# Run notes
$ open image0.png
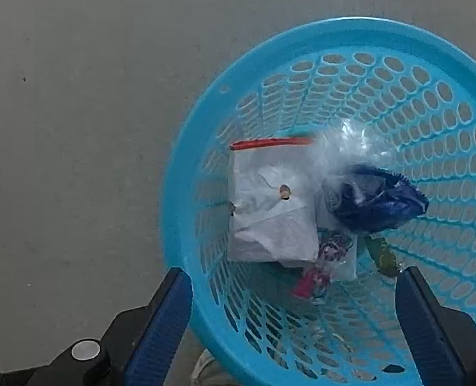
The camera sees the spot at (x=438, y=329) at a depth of 8.2 cm.
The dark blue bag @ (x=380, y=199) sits 35.8 cm from the camera.
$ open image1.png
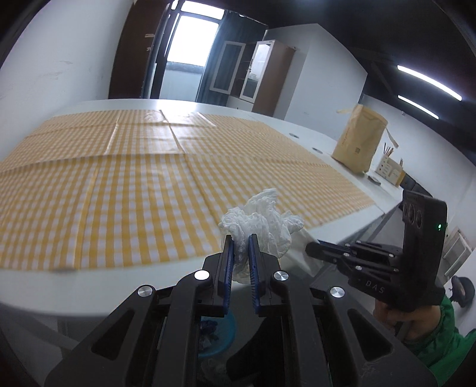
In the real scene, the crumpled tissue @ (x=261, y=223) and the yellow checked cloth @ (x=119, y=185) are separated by 23.5 cm, point to point.
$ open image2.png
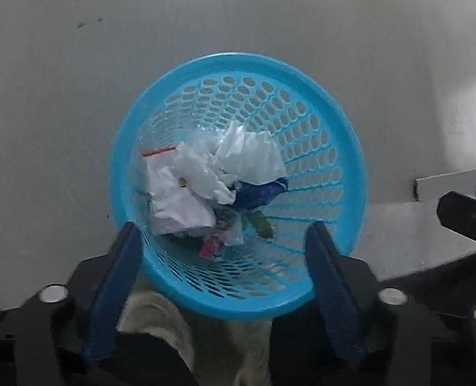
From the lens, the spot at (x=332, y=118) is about 35.3 cm away.
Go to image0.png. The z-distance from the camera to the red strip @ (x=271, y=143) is 33.7 cm.
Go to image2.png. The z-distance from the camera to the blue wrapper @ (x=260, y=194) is 46.3 cm.
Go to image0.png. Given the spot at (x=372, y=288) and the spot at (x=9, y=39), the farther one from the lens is the spot at (x=9, y=39).
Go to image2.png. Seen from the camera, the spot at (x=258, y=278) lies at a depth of 39.0 cm.
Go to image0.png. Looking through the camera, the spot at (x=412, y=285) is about 9.9 cm away.
